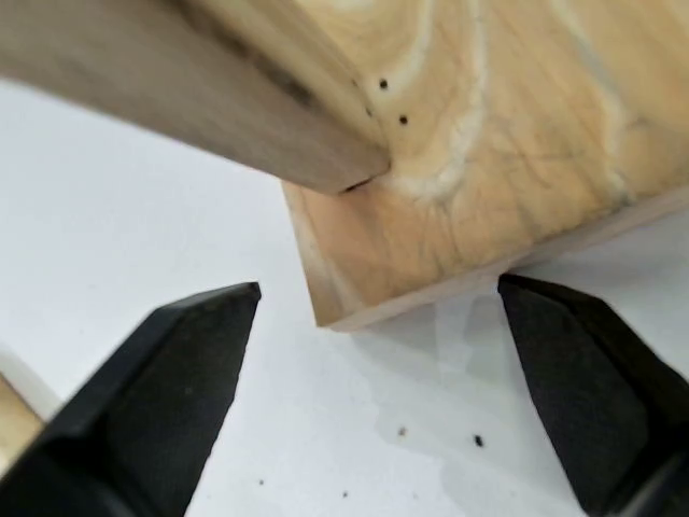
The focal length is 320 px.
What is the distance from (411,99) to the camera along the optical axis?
82 mm

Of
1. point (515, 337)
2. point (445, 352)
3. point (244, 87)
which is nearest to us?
point (244, 87)

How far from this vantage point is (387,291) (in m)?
0.09

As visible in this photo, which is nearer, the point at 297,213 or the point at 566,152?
the point at 566,152

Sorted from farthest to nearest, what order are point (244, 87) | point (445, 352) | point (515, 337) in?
point (445, 352), point (515, 337), point (244, 87)

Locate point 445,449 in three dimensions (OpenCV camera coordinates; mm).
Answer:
(28, 54, 101)

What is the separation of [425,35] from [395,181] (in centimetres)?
3.6

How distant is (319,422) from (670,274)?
0.11 metres

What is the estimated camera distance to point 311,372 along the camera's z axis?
119 mm

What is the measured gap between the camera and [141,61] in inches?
1.75

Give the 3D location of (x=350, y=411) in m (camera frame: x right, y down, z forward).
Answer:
(-0.002, 0.048, 0.113)

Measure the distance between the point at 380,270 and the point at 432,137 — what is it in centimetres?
3.5

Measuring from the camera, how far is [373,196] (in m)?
0.09

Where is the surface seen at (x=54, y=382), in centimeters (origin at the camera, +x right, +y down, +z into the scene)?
(-15.1, 5.4, 16.2)

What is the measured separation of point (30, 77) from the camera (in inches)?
1.65

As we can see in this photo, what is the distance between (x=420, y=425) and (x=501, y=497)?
0.092ft

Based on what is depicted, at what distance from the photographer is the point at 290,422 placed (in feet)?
0.39

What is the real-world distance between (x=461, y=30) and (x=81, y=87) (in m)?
0.08

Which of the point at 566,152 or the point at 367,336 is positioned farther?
the point at 367,336

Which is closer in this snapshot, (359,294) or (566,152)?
(566,152)

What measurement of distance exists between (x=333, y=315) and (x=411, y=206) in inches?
1.51

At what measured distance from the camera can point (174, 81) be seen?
4.9 centimetres

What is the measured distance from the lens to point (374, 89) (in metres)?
0.09
